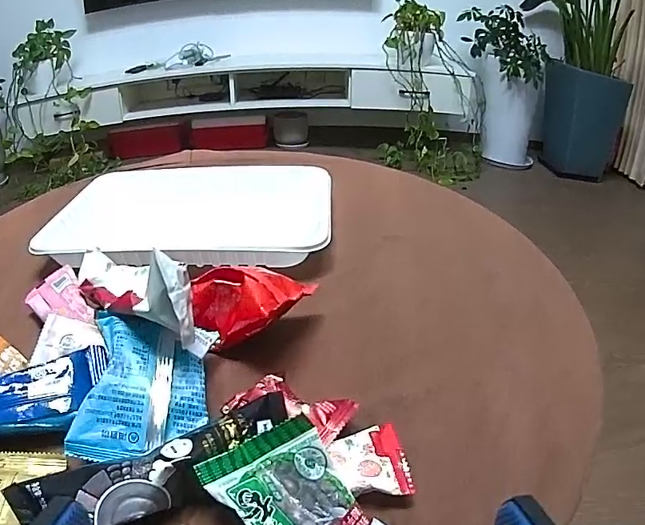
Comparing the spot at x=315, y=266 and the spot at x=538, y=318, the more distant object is the spot at x=315, y=266.
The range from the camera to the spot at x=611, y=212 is 1800 millimetres.
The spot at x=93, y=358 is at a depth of 242 millimetres.
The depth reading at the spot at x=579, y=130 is 1913 millimetres.
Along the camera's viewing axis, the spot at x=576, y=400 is 261 millimetres out.
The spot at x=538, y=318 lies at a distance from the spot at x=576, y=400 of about 84 millimetres.
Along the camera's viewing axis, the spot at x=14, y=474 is 195 millimetres out.
